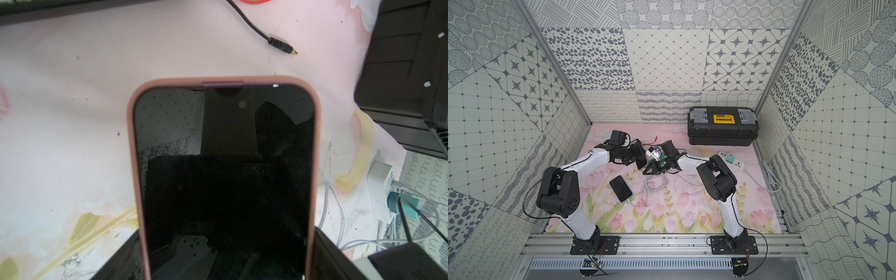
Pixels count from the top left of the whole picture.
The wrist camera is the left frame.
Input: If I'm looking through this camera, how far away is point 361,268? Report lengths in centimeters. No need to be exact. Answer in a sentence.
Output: The camera is separated from point 361,268 by 10 centimeters.
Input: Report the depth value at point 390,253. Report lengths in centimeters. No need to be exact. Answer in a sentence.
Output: Point 390,253 has a depth from the camera of 10 centimeters.
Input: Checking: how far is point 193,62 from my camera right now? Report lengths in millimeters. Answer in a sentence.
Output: In this image, the depth of point 193,62 is roughly 164 millimeters.
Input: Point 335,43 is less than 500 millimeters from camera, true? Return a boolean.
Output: True
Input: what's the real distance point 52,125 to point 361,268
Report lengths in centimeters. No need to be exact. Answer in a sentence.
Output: The direct distance between point 52,125 and point 361,268 works out to 18 centimeters.
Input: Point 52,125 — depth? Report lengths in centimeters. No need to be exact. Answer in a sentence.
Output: The z-distance from the camera to point 52,125 is 12 centimeters.
